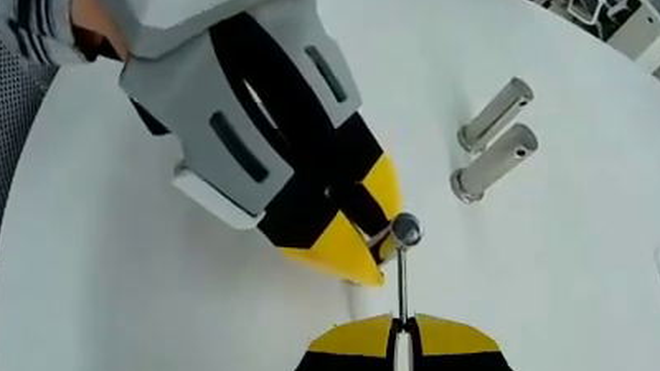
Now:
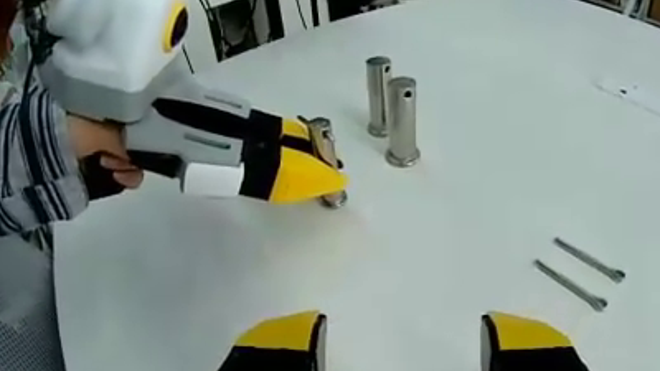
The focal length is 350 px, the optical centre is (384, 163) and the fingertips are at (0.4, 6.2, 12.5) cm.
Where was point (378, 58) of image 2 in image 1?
[523, 84]
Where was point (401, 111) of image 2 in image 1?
[504, 158]
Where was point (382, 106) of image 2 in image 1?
[489, 127]
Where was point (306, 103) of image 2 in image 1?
[428, 53]
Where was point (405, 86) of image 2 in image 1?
[525, 144]
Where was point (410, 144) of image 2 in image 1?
[483, 183]
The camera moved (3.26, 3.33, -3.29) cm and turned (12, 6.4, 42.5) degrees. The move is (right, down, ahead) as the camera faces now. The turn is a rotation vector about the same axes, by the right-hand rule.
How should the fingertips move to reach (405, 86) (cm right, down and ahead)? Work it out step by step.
Same point in image 1: (525, 144)
Lens distortion: too large to triangulate
Estimated depth ≈ 22.7 cm
Right of the camera = (x - centre x) × depth / focal length = (405 - 384) × 22.7 / 350 = 1.4 cm
Down from the camera = (y - centre y) × depth / focal length = (86 - 163) × 22.7 / 350 = -5.0 cm
Offset = (right, down, depth) - fingertips = (1.4, -5.0, 22.7) - (0.4, 6.2, 12.5) = (1.0, -11.2, 10.2) cm
Would the fingertips close on that exact spot? no
